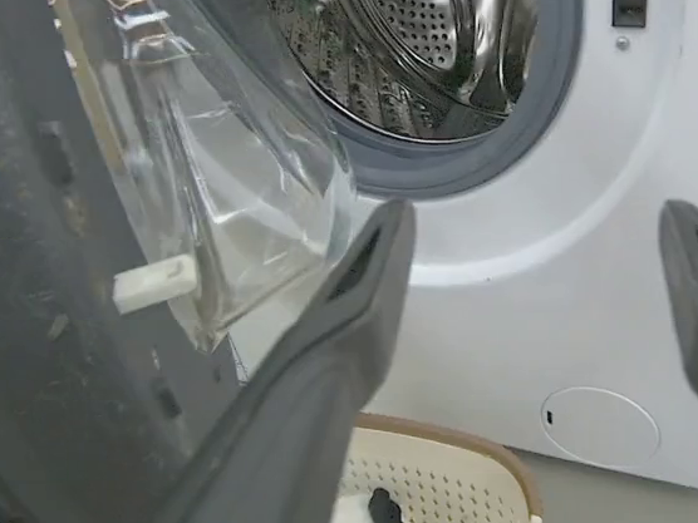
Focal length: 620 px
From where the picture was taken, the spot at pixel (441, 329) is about 23.2 inches away.
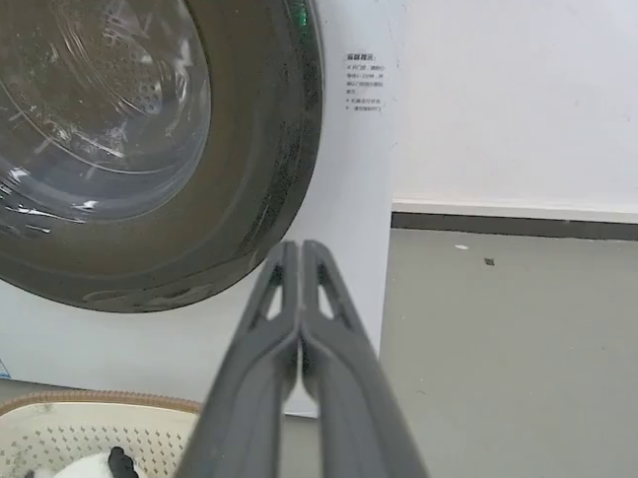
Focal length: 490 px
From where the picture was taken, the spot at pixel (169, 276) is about 18.7 inches away.
